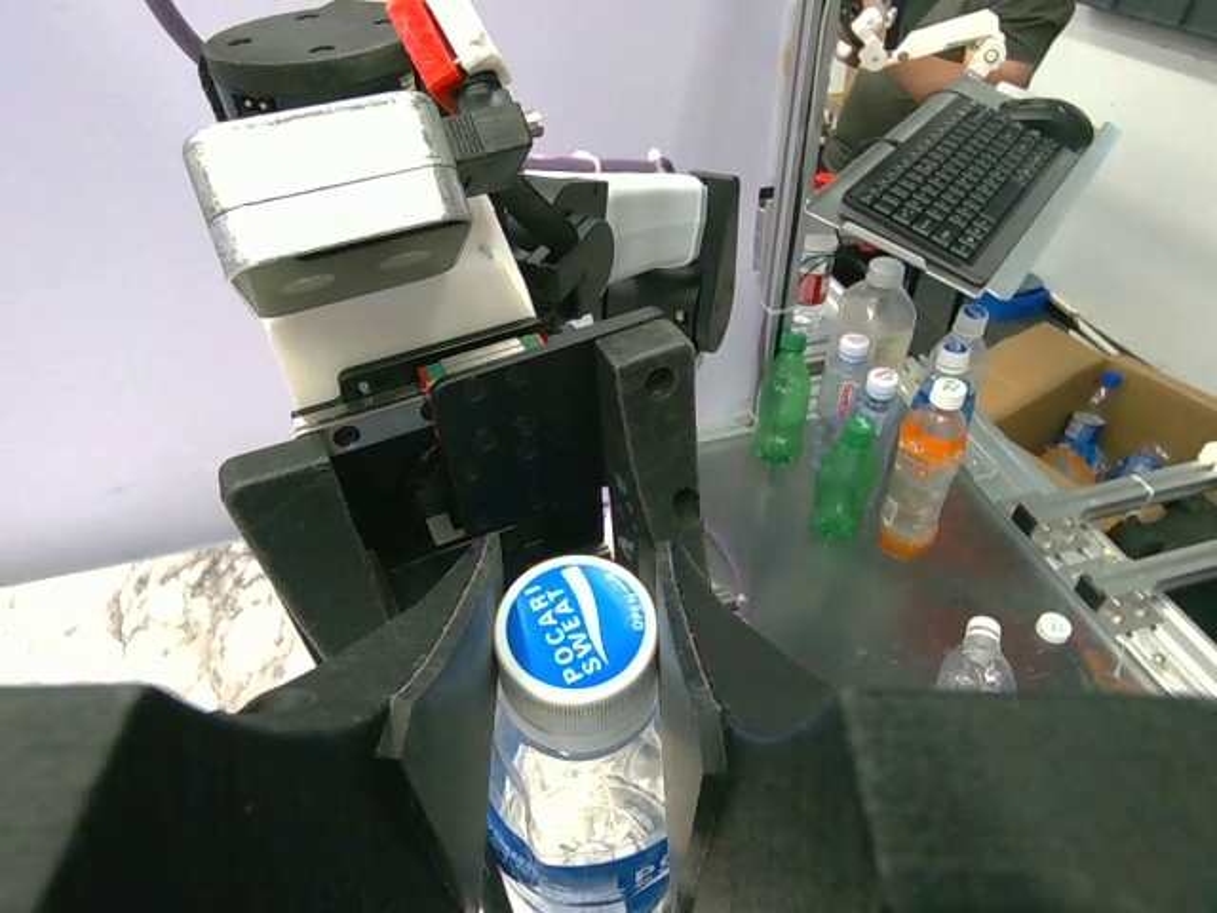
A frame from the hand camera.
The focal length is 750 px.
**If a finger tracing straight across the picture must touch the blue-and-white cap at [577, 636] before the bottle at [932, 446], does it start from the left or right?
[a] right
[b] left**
b

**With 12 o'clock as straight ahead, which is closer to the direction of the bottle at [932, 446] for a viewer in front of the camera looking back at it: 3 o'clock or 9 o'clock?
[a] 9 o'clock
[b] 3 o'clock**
a

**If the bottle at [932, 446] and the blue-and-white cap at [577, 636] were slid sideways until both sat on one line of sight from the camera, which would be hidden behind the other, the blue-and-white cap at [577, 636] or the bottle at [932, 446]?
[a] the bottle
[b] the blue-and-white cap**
a

